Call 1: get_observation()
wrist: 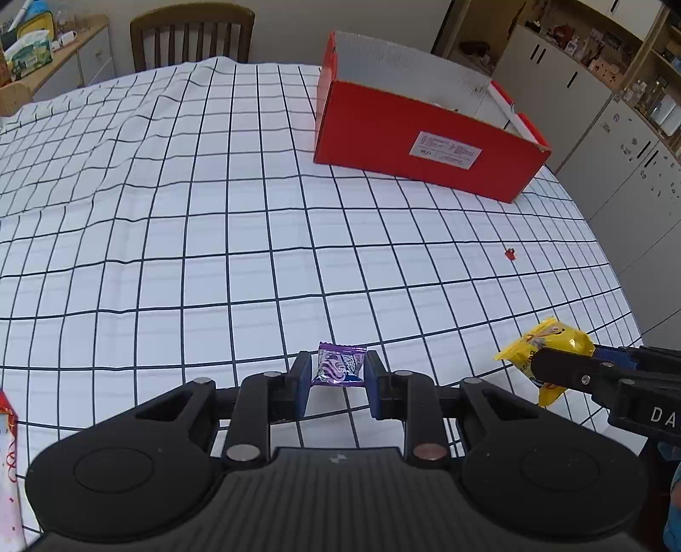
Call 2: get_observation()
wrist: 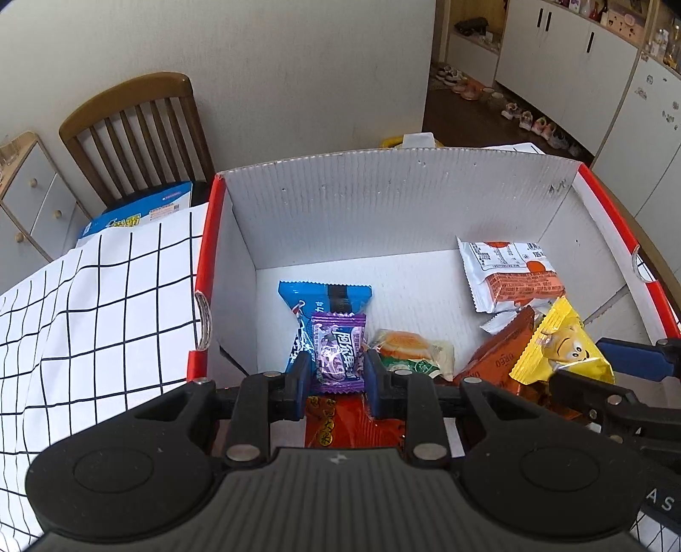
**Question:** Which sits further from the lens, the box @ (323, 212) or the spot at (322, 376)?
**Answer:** Looks like the box @ (323, 212).

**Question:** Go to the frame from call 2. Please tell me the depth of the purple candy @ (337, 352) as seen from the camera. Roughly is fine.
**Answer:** It's 0.17 metres away.

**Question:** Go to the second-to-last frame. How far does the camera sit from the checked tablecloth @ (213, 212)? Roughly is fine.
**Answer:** 0.27 metres from the camera.

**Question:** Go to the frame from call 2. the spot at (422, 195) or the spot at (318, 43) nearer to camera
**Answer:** It's the spot at (422, 195).

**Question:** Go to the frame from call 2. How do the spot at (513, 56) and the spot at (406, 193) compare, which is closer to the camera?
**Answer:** It's the spot at (406, 193).

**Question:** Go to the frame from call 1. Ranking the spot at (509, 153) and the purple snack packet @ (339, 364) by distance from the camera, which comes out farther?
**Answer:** I'd go with the spot at (509, 153).

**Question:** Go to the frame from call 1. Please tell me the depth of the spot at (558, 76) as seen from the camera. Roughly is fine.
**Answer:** Maybe 1.39 metres.

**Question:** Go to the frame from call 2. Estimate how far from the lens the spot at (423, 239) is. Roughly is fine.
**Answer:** About 0.25 metres from the camera.

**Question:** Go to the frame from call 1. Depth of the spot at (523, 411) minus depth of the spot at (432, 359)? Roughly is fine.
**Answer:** About -0.17 metres.

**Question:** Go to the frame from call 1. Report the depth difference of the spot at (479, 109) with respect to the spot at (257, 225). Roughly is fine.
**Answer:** The spot at (479, 109) sits 0.17 metres further back.

